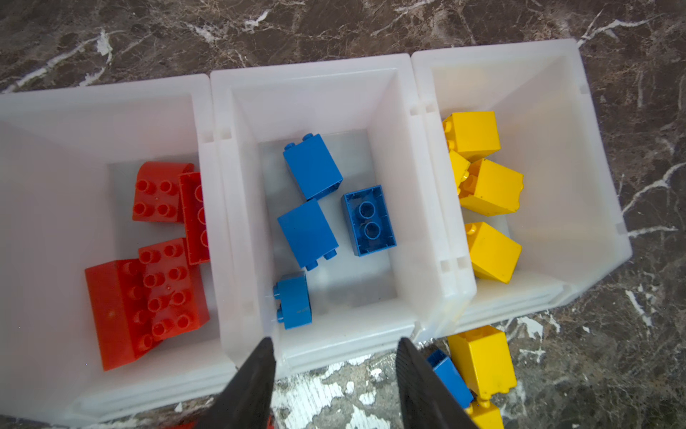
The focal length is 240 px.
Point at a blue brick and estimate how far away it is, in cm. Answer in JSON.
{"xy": [311, 163], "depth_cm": 18.1}
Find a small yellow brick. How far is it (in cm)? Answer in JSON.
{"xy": [470, 128], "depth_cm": 19.9}
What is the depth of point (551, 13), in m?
0.26
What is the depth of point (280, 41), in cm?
22.8
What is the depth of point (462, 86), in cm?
17.9
